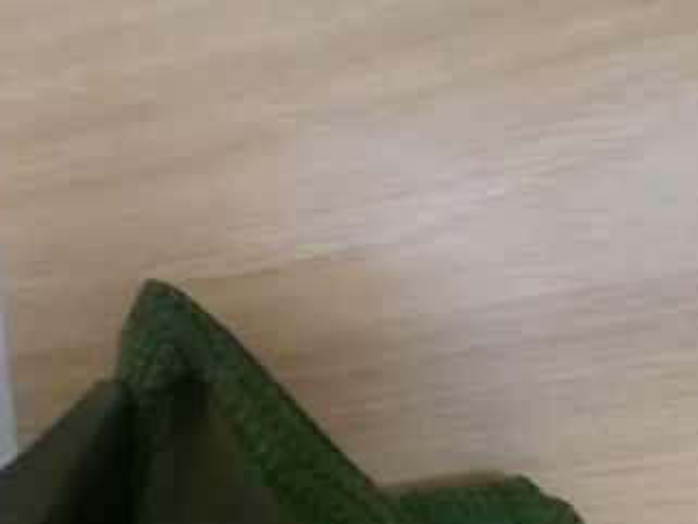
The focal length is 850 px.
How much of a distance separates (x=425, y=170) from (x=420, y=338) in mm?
28

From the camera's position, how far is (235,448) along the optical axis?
102 mm

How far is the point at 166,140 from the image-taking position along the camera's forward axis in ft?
0.458

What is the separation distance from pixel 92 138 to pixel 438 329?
6.6cm

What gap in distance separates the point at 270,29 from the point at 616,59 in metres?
0.059

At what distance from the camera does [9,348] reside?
0.444 ft

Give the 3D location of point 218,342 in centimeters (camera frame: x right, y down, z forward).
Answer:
(-2.1, 1.2, 13.2)

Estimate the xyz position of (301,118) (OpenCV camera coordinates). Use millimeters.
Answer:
(-8, -24, 142)

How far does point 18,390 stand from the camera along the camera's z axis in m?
0.135

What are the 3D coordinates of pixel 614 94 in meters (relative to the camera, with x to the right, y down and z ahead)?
(0.045, -0.029, 0.148)

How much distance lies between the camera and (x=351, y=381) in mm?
142

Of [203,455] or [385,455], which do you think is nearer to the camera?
[203,455]

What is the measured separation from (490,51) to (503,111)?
11 millimetres

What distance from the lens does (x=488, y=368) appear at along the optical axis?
0.144 metres

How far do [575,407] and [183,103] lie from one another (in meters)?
0.082

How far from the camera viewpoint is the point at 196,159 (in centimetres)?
14.0

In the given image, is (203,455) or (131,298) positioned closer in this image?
(203,455)

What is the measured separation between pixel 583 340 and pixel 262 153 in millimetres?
62

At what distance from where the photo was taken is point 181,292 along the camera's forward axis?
13.8 centimetres

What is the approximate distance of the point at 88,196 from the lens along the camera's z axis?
0.138m

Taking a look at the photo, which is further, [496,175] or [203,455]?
[496,175]
